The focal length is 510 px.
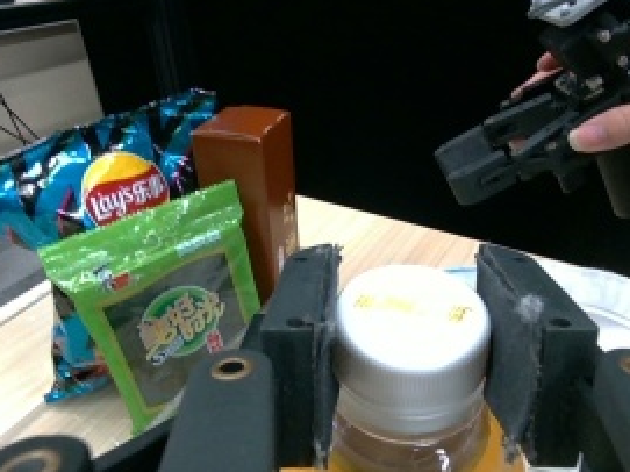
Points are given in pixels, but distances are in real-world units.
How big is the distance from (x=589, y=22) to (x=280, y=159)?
8.01 inches

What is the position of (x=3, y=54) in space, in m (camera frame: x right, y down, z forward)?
(-0.841, -0.492, 1.469)

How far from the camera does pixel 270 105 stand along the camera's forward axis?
1395 millimetres

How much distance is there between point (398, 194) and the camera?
1.329 m

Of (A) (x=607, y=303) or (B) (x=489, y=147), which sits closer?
(A) (x=607, y=303)

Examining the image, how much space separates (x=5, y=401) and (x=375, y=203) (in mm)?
1083

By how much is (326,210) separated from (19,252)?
4.888 feet

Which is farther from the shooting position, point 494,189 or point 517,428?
point 494,189

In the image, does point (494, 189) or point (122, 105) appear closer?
point (494, 189)

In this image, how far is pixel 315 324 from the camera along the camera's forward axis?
76mm

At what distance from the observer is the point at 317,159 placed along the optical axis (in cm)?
141.2

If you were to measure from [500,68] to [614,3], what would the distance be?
2.749 ft

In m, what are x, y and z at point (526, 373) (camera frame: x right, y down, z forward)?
(0.032, 0.021, 0.074)

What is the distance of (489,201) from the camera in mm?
1203

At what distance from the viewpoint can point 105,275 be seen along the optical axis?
0.296 m

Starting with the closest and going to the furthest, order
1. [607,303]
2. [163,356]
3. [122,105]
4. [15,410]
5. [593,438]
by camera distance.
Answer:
[593,438], [607,303], [163,356], [15,410], [122,105]

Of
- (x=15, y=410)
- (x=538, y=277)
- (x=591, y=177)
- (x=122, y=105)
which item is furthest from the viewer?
(x=122, y=105)

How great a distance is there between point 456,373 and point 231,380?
3.5cm

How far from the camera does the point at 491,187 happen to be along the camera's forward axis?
1.050 feet

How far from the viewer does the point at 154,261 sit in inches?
12.07

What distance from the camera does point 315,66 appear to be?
4.195 ft

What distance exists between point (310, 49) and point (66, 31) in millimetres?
813

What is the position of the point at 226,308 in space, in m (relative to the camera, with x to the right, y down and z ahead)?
(-0.060, 0.050, 0.353)
